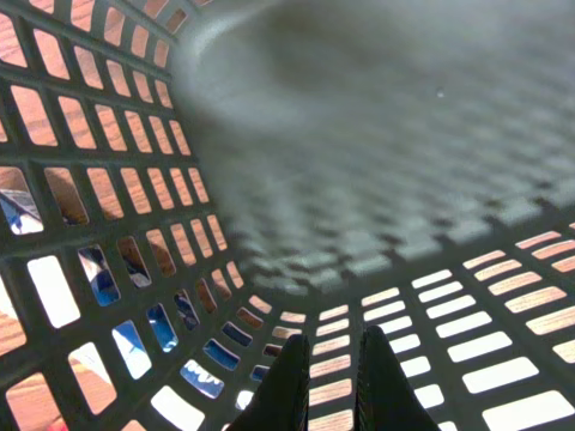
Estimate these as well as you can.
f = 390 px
Checking: how far is the surface at (458, 268) from my camera right now? -> 25.9 centimeters.
How far from the camera would you say the surface at (85, 297) is? -> 15.3 centimeters.
please estimate depth for the surface at (246, 93) -> 28.4 centimeters.
